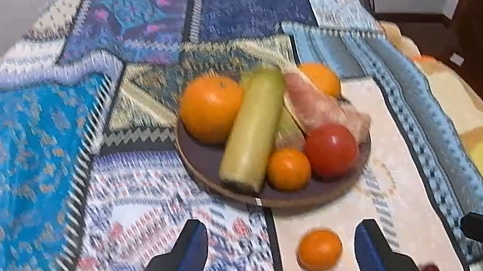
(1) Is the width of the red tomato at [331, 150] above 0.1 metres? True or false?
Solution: False.
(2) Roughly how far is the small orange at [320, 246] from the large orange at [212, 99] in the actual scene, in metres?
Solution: 0.154 metres.
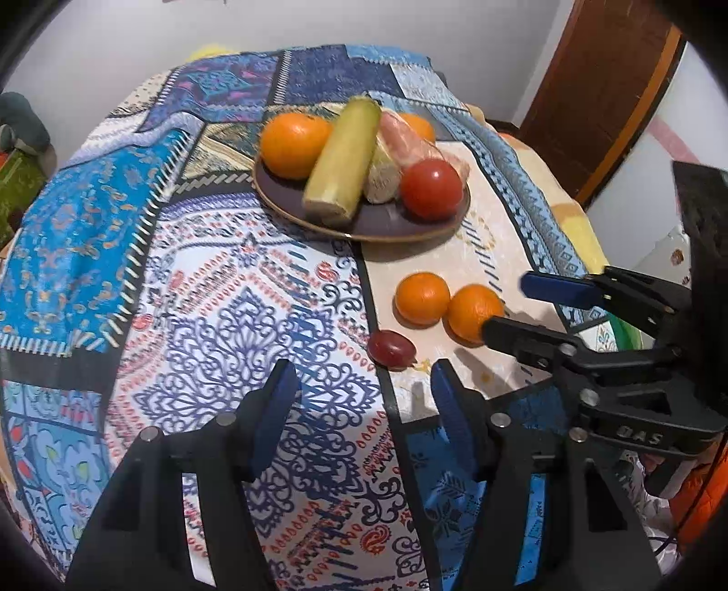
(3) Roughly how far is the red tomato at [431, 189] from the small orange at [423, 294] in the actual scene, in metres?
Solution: 0.080 metres.
